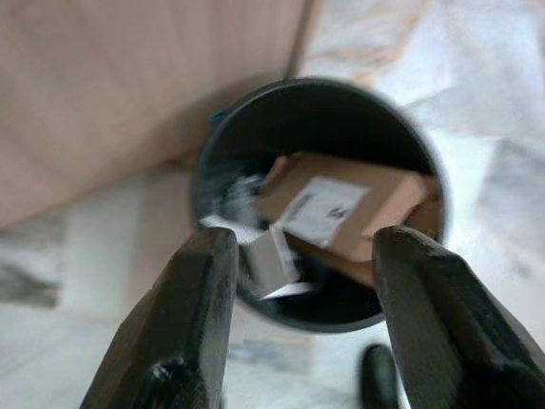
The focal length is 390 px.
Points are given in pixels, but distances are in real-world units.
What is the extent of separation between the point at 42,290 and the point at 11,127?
363 mm

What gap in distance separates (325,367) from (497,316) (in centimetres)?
63.1

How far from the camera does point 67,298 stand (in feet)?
2.049

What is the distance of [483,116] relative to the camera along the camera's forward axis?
2.684 feet

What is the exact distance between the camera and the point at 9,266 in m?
0.627

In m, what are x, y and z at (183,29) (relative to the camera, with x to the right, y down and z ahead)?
(-0.080, -0.157, 0.349)

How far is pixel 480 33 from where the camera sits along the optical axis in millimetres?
863

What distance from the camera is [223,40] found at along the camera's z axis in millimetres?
392

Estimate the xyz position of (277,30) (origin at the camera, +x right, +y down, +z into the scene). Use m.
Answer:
(0.005, -0.190, 0.425)

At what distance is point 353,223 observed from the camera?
0.459 metres

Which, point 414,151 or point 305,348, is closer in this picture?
point 414,151

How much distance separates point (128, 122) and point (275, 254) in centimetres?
23.3

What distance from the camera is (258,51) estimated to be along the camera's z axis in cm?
44.4

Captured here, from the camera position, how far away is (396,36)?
0.830 metres

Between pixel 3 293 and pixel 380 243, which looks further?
pixel 3 293

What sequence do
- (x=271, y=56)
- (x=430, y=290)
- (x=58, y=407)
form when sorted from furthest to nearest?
(x=58, y=407)
(x=271, y=56)
(x=430, y=290)

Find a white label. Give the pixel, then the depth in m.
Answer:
[346, 208], 0.480 m

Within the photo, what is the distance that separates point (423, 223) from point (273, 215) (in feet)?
0.665
